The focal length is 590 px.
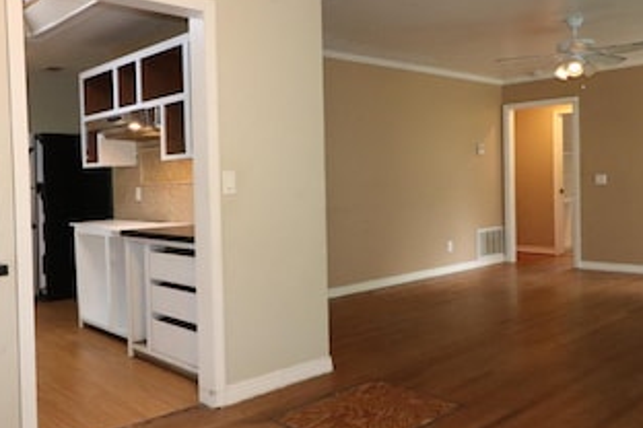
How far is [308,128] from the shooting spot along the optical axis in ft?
11.5

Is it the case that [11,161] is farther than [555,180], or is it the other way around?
[555,180]

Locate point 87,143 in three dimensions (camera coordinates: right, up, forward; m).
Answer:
(-2.15, 0.65, 5.17)

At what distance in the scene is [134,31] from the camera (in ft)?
14.9

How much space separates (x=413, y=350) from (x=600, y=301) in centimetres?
242

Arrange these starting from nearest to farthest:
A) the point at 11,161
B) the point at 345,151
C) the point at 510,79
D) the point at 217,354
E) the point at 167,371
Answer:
the point at 11,161, the point at 217,354, the point at 167,371, the point at 345,151, the point at 510,79

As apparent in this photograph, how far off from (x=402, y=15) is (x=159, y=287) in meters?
2.86

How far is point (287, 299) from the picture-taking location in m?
3.42

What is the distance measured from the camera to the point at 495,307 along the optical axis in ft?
17.9

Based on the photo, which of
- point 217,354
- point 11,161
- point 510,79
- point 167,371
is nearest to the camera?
point 11,161

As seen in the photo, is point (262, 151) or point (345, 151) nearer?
point (262, 151)

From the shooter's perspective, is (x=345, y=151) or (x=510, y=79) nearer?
(x=345, y=151)

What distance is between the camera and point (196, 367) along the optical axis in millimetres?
3513

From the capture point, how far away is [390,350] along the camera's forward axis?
4149 mm

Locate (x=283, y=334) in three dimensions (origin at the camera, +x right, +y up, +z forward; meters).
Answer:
(-0.23, -0.69, 3.40)

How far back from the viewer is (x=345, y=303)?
576 cm

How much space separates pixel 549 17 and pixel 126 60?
11.3ft

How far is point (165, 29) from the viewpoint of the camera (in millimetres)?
4520

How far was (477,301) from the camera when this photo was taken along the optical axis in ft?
18.8

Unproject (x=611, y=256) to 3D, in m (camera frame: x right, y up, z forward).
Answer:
(3.37, -0.49, 7.27)

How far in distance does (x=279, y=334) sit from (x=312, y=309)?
0.94 ft

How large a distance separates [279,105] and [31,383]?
1904mm

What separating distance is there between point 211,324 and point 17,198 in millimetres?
1185
